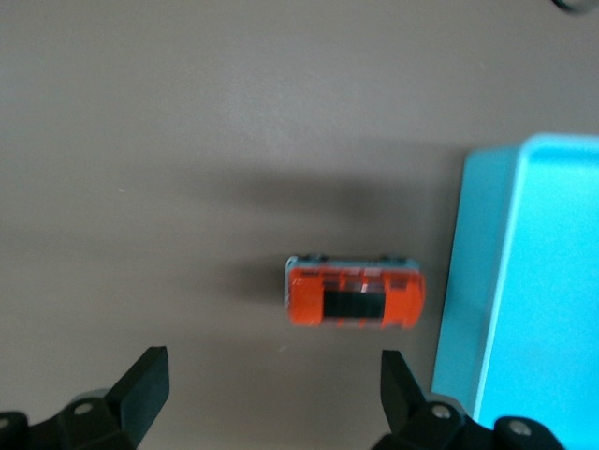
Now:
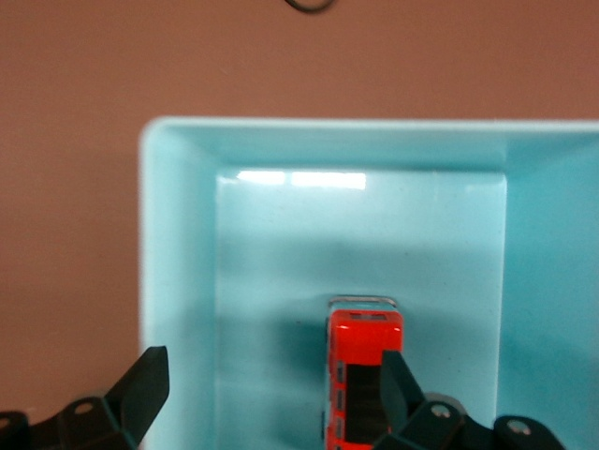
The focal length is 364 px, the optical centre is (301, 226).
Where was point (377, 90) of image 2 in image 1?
out of view
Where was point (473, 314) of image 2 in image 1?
out of view
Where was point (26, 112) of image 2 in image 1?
[293, 95]
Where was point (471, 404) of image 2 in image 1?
out of view
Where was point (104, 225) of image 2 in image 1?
[358, 202]
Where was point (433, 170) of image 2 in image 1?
out of view
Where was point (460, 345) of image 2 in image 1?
out of view
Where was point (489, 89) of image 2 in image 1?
out of view
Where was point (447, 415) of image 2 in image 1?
on the gripper
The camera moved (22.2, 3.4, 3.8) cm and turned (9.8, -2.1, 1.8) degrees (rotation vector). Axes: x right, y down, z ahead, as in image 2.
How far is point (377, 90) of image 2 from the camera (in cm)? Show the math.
In image 1: out of view, so can't triangulate
Depth ≈ 27.4 cm
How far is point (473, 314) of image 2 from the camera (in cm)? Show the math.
In image 1: out of view, so can't triangulate
Depth ≈ 27.8 cm
